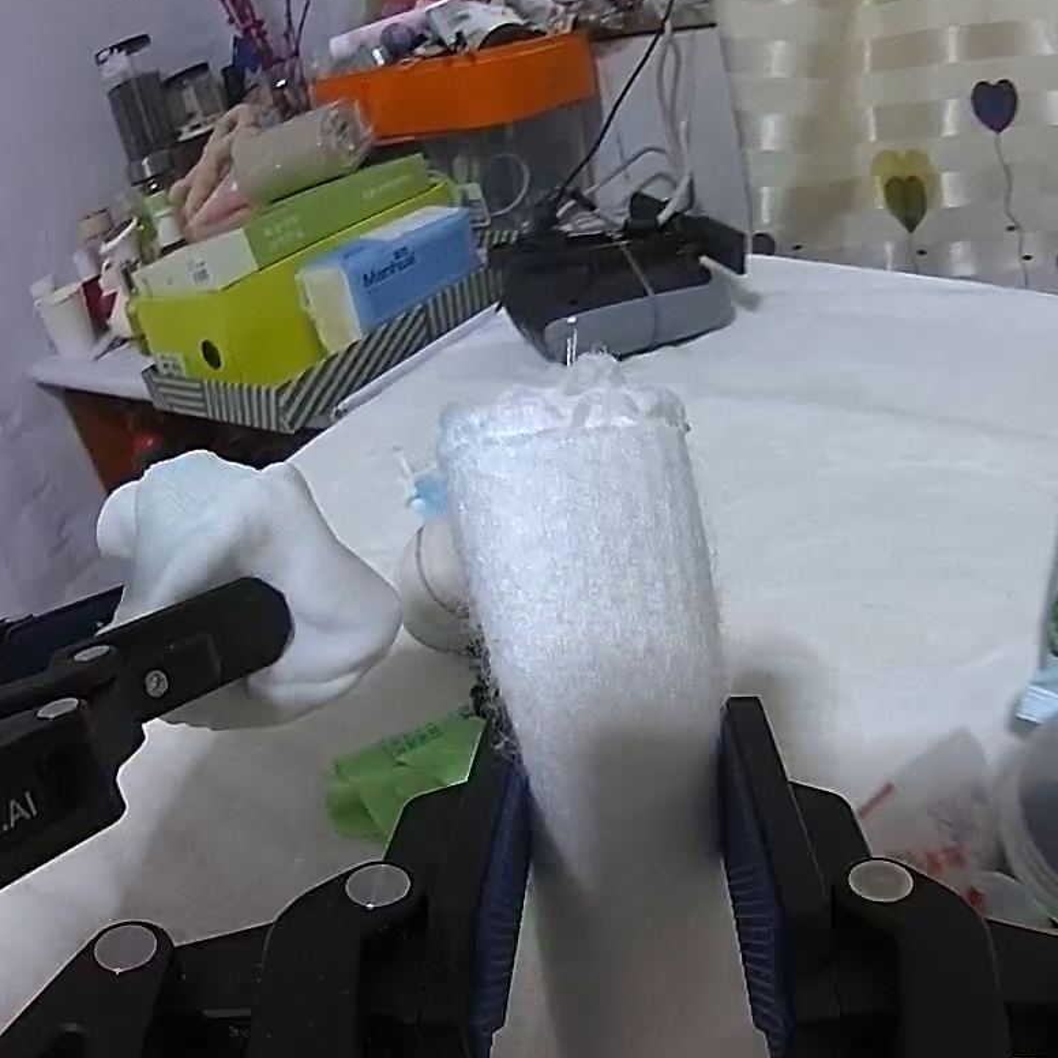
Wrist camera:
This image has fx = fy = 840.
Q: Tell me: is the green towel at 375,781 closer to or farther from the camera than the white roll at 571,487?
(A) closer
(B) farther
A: B
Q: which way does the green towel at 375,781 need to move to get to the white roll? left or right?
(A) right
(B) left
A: A
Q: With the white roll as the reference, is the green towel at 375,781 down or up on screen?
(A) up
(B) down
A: B
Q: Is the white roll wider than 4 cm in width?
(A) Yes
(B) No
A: B
